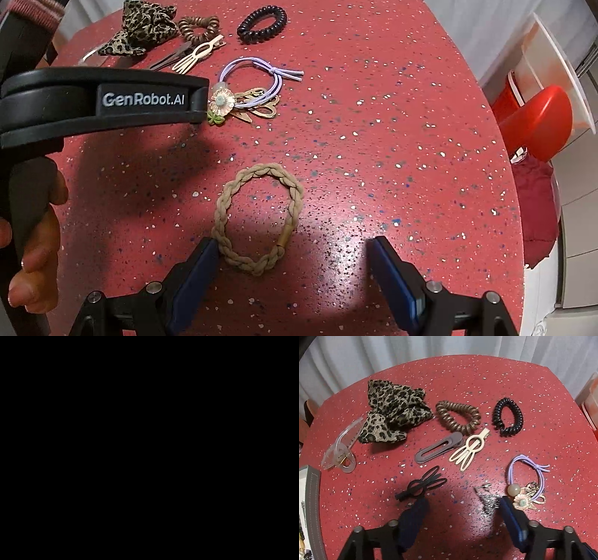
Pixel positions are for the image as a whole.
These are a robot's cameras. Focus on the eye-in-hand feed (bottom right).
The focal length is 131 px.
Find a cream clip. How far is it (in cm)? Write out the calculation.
Location: (469, 451)
Edge pixels: (456, 464), (487, 428)
Size in the image = √((487 - 456)² + (464 - 428)²) = 48 px
Real size ≈ 5.3 cm
Distance from the camera = focal length · real size / size in the image = 131 · 5.3 / 48 = 14.5 cm
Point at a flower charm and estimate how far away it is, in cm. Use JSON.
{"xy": [522, 502], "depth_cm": 11.2}
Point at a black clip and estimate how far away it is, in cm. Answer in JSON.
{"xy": [422, 485], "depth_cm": 12.5}
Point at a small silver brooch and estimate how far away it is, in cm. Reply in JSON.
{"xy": [488, 503], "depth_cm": 12.3}
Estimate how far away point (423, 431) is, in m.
0.151
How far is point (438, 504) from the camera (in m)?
0.122
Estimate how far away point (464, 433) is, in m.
0.141
